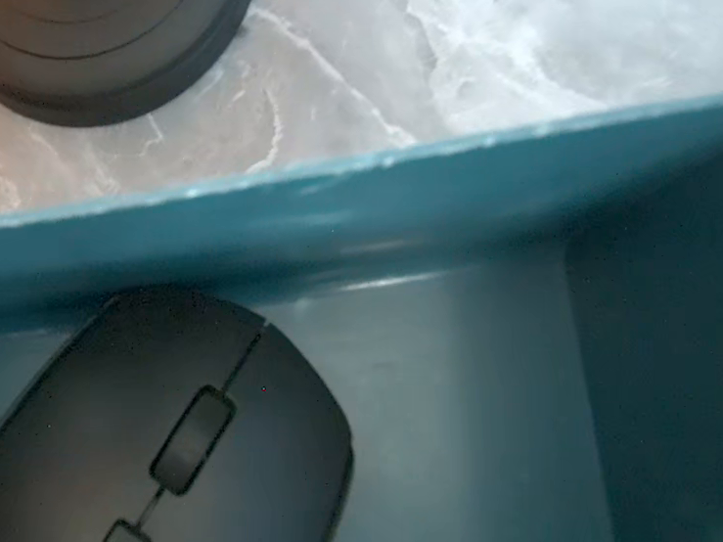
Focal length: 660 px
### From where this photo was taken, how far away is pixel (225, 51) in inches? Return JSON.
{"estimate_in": 8.7}

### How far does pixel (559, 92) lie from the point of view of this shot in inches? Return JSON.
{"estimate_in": 9.1}

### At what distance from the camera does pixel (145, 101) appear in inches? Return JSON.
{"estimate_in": 8.2}

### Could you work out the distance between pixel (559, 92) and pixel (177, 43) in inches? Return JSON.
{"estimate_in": 4.7}

